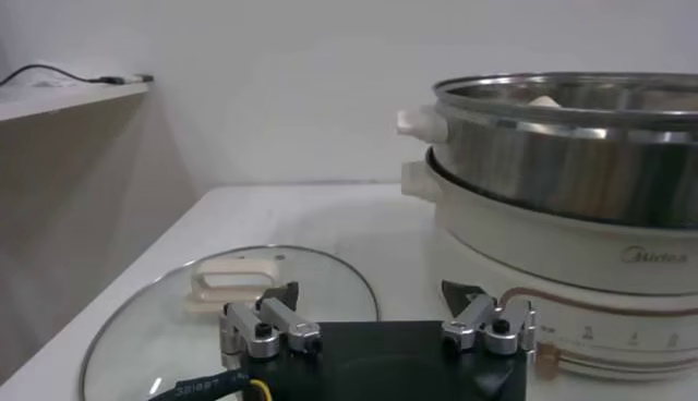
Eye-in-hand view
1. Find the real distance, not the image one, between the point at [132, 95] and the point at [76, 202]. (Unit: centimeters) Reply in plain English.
They're about 30.9 cm apart.
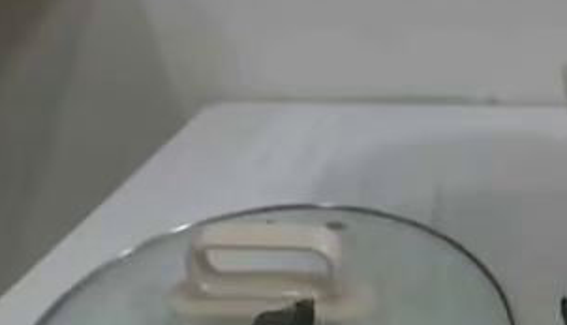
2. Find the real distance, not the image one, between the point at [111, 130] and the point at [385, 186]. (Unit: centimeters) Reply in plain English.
They're about 44.9 cm apart.
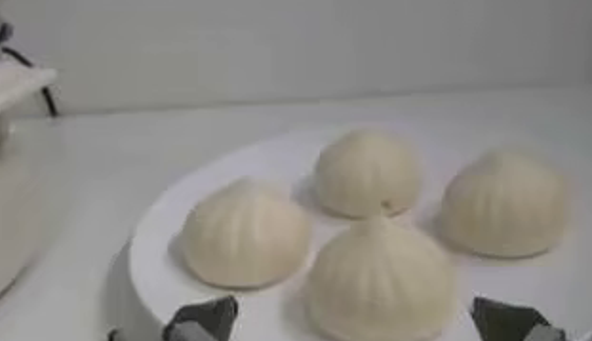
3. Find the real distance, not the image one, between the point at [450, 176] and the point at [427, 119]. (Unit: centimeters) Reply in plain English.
They're about 12.7 cm apart.
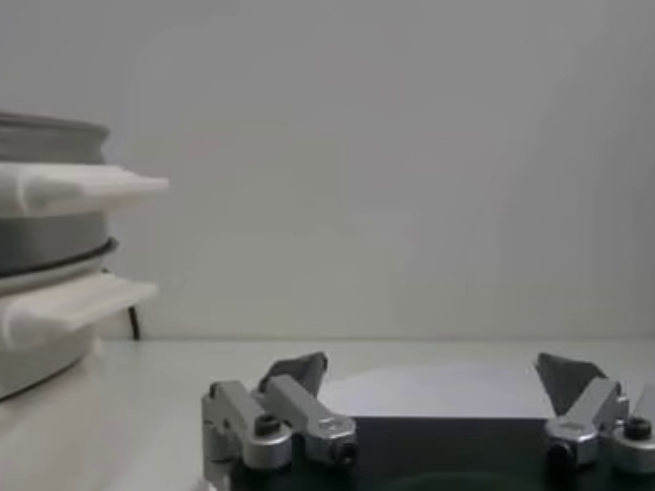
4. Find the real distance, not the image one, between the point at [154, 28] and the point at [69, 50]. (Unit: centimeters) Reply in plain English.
They're about 9.5 cm apart.
